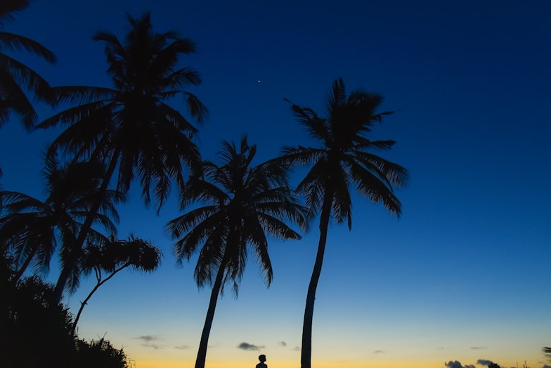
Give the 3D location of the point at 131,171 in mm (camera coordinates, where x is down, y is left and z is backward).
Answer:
(-524, 5899, -18089)

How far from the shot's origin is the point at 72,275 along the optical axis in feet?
81.6

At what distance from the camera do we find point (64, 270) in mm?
16319

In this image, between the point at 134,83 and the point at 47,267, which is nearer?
the point at 134,83

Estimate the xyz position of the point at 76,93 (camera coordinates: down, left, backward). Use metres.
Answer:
(-3.61, 7.94, -17.84)

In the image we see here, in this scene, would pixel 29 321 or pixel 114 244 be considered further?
pixel 114 244

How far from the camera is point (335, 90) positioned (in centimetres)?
1919

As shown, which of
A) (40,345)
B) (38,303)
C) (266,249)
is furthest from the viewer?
(266,249)

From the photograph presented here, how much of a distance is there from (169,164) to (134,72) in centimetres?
413

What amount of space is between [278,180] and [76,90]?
9.30 meters

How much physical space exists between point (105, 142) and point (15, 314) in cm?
715

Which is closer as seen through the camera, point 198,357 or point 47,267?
point 198,357

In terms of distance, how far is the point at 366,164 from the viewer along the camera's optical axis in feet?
59.9

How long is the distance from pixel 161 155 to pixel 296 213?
6.75 metres

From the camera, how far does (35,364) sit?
13.3 metres

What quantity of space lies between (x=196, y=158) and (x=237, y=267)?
5658mm

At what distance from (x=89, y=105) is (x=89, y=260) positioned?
9446 mm

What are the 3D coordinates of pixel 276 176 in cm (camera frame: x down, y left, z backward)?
(-34, -7, -2048)

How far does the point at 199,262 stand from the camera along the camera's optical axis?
67.2 ft

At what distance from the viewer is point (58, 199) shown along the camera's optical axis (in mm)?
24284

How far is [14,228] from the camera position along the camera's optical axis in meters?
23.0

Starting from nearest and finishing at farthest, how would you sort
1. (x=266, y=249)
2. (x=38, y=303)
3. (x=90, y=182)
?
(x=38, y=303) → (x=266, y=249) → (x=90, y=182)

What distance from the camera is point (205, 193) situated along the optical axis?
21088mm
